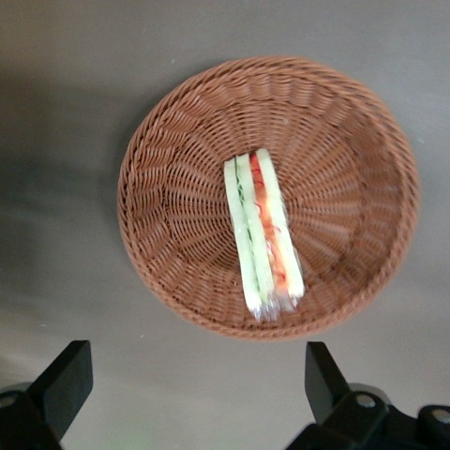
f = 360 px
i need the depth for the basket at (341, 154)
The basket at (341, 154) sits about 37.2 cm away.
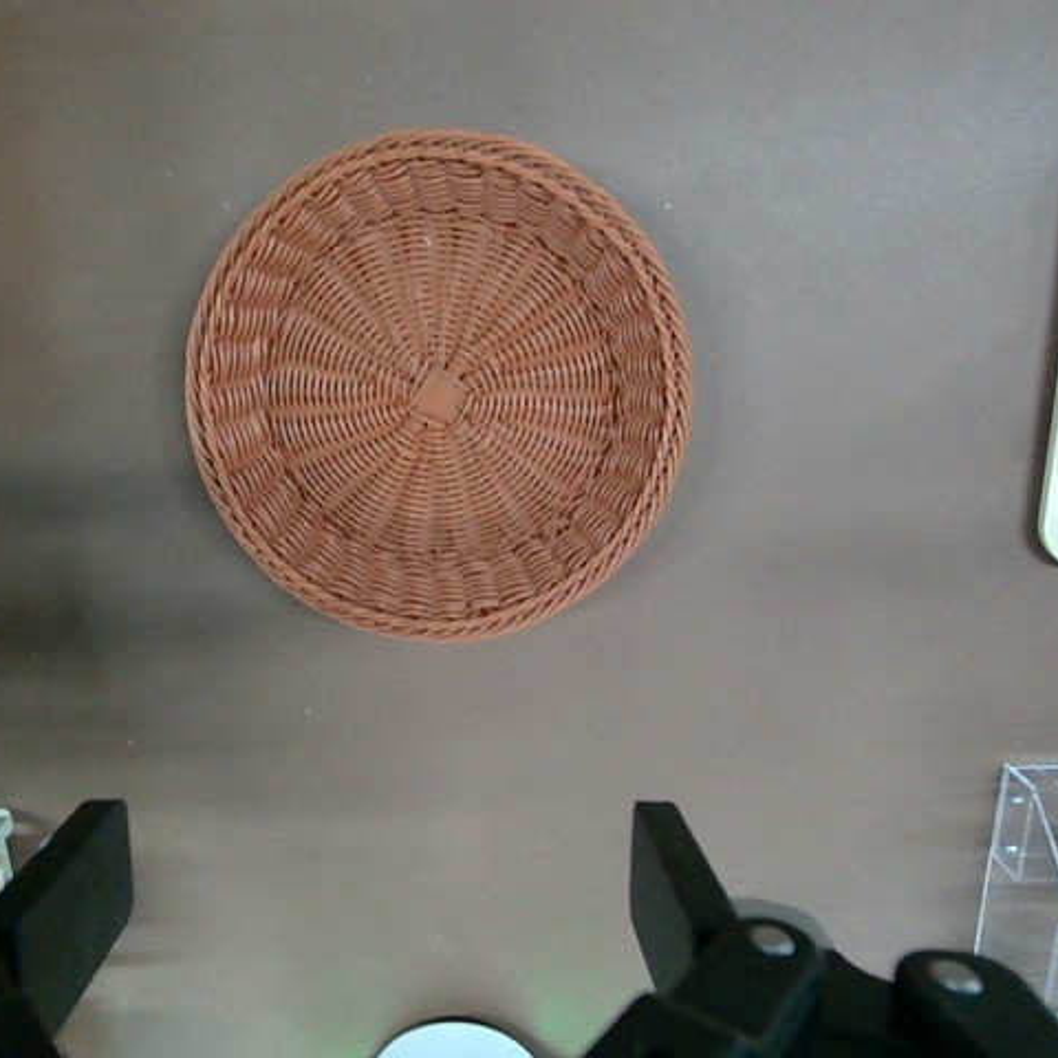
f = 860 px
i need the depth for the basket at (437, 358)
The basket at (437, 358) sits about 52.7 cm away.
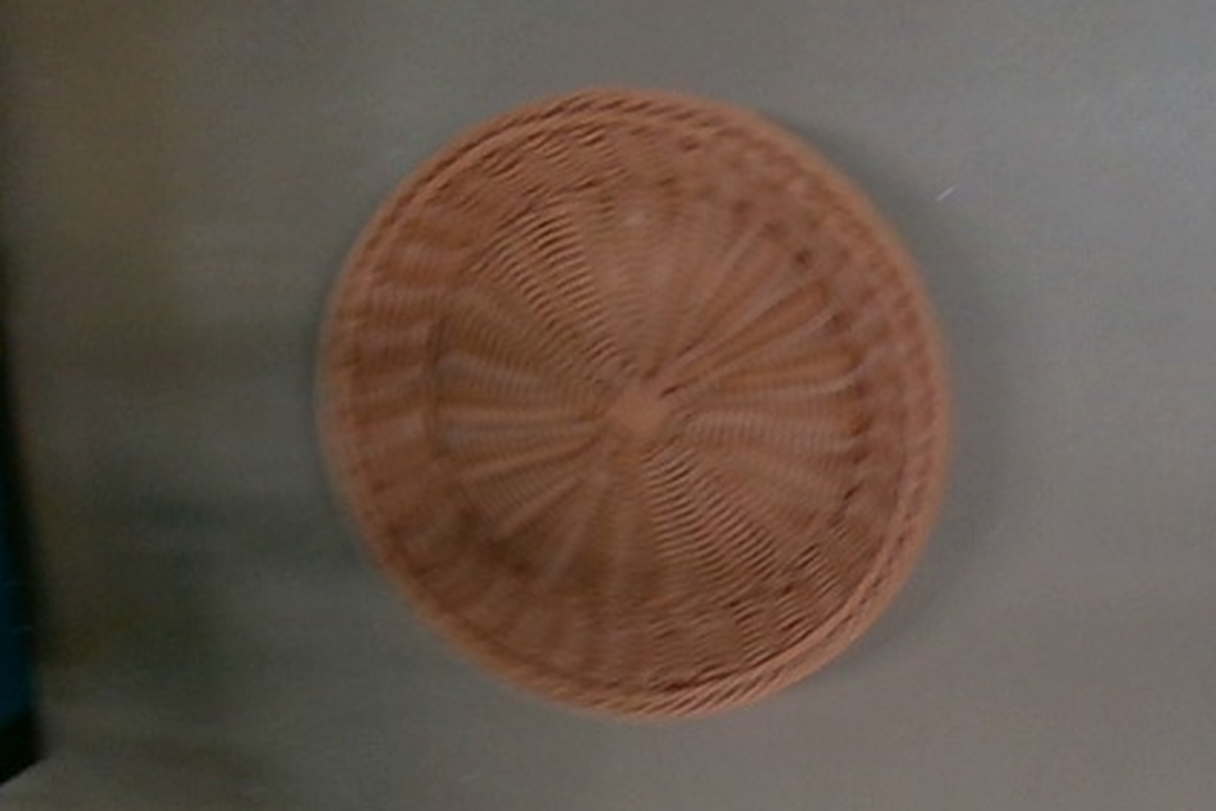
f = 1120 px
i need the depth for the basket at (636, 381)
The basket at (636, 381) sits about 54.8 cm away.
